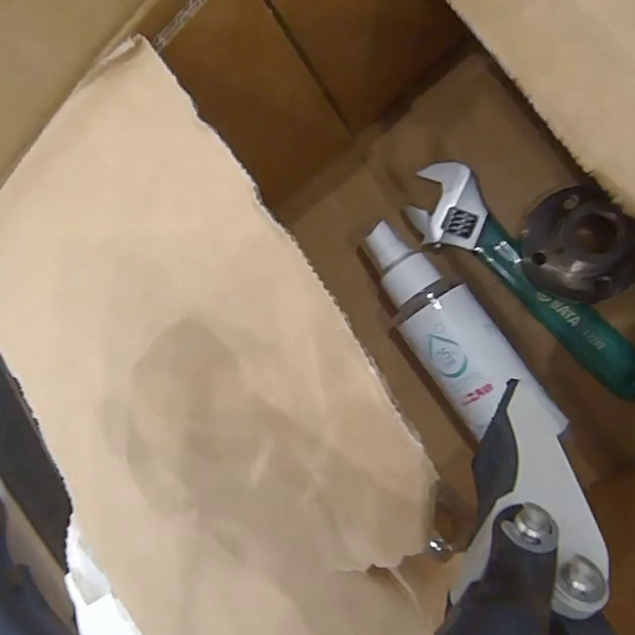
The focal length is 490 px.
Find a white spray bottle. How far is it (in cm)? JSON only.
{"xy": [439, 320], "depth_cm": 23.6}
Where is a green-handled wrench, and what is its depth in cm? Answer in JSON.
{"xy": [462, 221], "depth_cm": 25.2}
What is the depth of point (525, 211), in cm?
24.5
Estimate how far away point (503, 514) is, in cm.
8.6
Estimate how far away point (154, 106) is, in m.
0.145
